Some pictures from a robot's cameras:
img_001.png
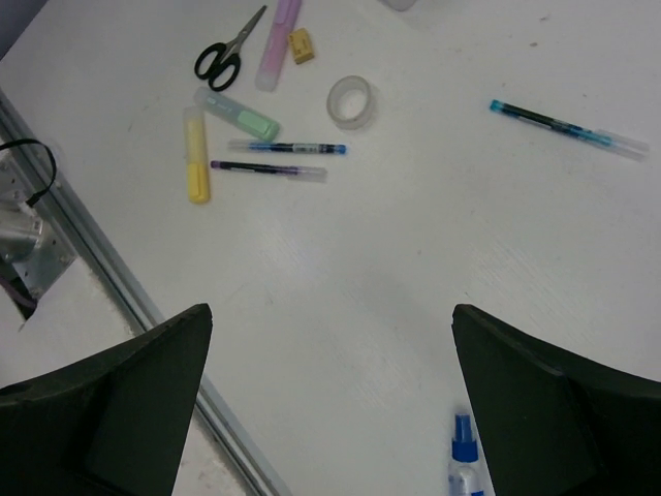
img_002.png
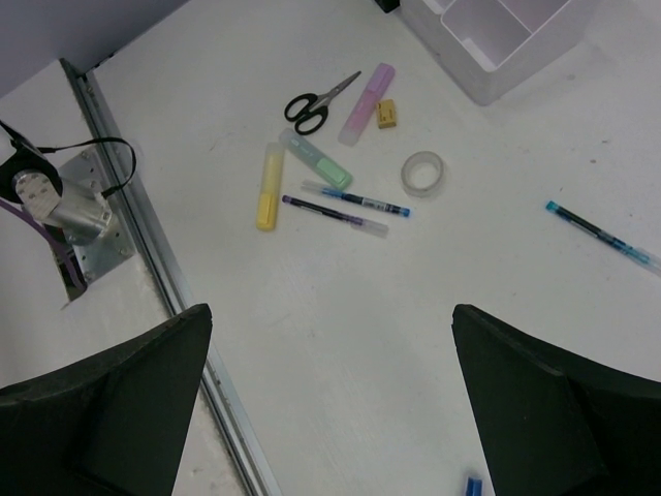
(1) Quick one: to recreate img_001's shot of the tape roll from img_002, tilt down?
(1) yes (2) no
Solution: (1) yes
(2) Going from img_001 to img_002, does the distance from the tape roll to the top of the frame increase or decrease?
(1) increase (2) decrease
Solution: (1) increase
